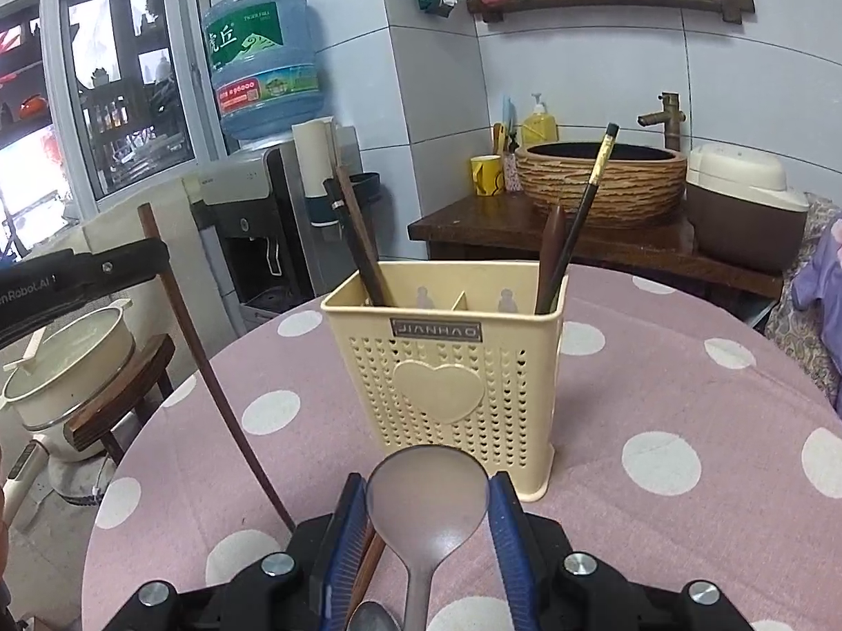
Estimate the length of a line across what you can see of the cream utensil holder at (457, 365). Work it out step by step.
Actual size: about 13.3 cm
Opposite edges: (346, 367), (555, 383)
Size in pixels = sqrt((555 - 346)^2 + (383 - 367)^2) = 210 px
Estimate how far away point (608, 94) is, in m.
0.871
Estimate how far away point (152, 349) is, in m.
0.588
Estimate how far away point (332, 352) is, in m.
0.518
